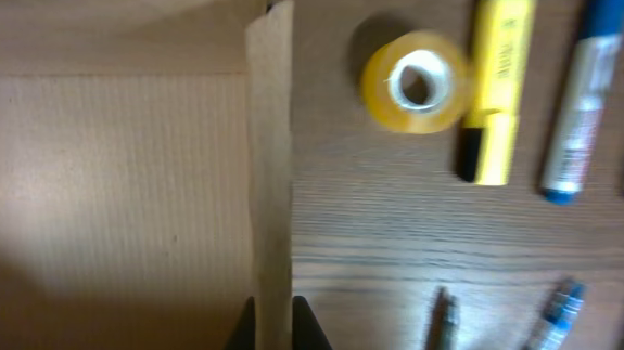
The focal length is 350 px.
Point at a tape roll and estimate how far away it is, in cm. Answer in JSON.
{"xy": [421, 53], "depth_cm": 19.4}
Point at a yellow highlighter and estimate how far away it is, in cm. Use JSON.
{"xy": [489, 139], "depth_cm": 21.0}
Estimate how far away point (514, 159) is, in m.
0.230
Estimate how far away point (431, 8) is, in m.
0.208
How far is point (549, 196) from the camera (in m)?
0.229
